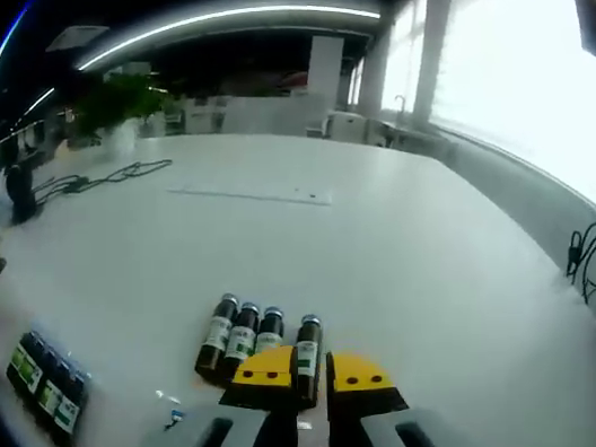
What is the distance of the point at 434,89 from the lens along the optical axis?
1.63 m

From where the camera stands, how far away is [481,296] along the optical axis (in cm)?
19.4

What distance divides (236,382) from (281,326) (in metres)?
0.09

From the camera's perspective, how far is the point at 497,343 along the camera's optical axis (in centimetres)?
13.9

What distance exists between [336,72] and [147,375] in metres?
4.80

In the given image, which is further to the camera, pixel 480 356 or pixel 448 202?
pixel 448 202

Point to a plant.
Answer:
(115, 98)

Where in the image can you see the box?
(45, 378)

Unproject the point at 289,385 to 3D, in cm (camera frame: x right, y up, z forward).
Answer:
(-0.4, -5.7, 7.1)

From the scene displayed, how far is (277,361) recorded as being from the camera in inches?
3.45

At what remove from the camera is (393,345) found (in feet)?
0.51

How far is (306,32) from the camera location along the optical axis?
11.041 ft

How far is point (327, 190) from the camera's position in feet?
1.37

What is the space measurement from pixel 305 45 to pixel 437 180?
4.40 m

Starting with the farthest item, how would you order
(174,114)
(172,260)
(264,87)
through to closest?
(264,87)
(174,114)
(172,260)

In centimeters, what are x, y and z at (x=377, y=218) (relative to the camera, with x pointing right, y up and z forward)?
(11.6, 0.8, 33.6)

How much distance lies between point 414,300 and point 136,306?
25.9cm

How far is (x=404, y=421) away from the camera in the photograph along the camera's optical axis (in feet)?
0.15

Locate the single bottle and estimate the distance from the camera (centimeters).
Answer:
(307, 345), 14.2 centimeters
